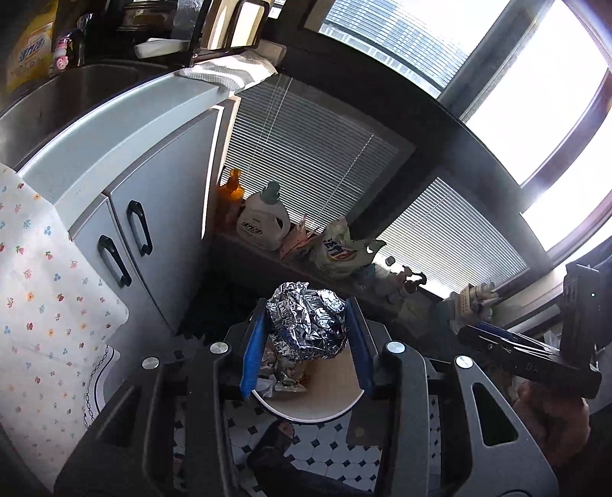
Identify whichever of the white trash bin near (x=318, y=417) and the crumpled foil ball near (x=306, y=325) lies farther from the camera.

The white trash bin

Depth estimate for the spot at pixel (x=384, y=56), please.

38.9 centimetres

distance from the spot at pixel (x=140, y=312) to the spot at pixel (x=460, y=126)?

82.6 centimetres

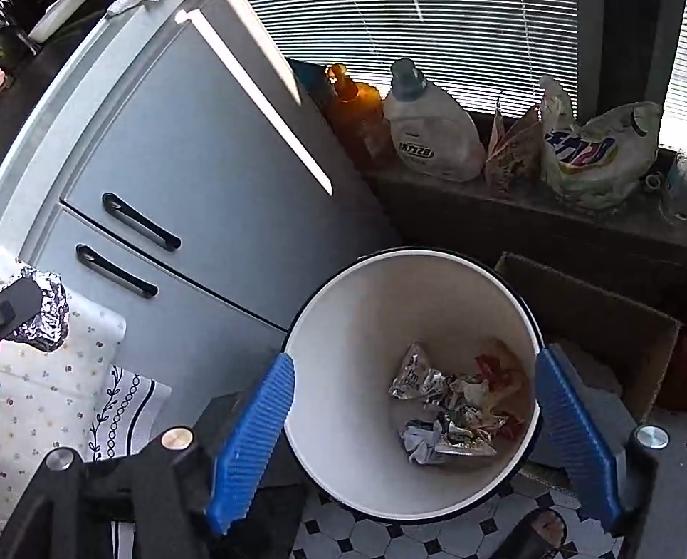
Identify whichever of the bin near (x=356, y=355) and the cardboard box near (x=598, y=319) lies farther from the camera.

The cardboard box

Depth estimate for the grey cabinet near (x=185, y=191), please.

50.5 centimetres

distance from the bin near (x=356, y=355) to the cardboard box near (x=598, y=319)?

39.8 centimetres

